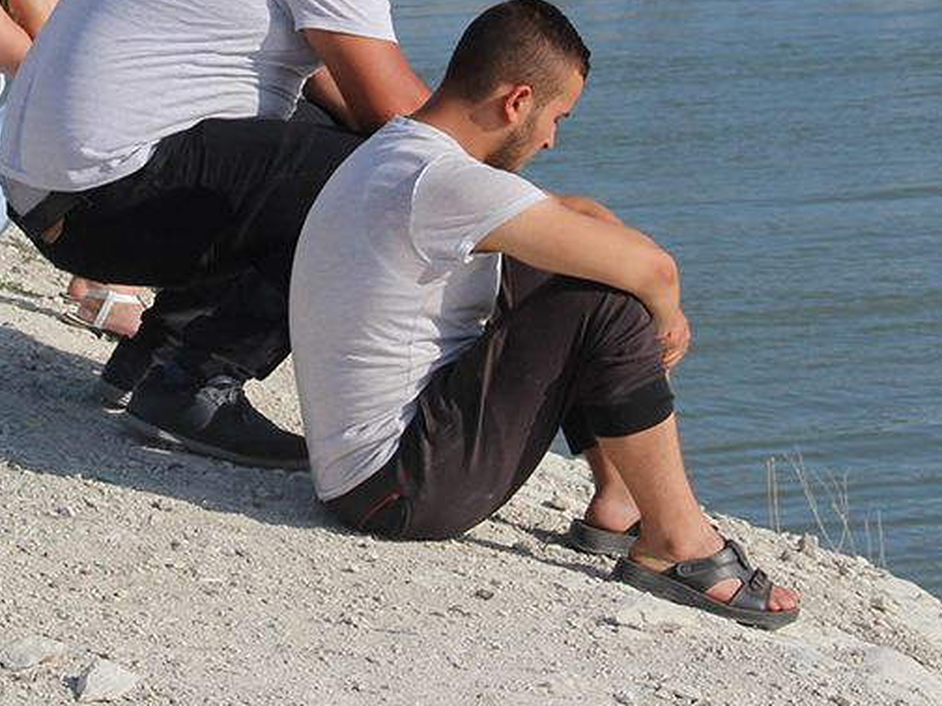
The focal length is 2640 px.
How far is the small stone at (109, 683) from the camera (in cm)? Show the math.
Edge pixels: (70, 681), (141, 681)
Actual size ≈ 10.7 cm
Size in the image = 141 - 70 = 71 px
Depth = focal length · actual size / size in the image = 2640 · 10.7 / 71 = 397.9 cm
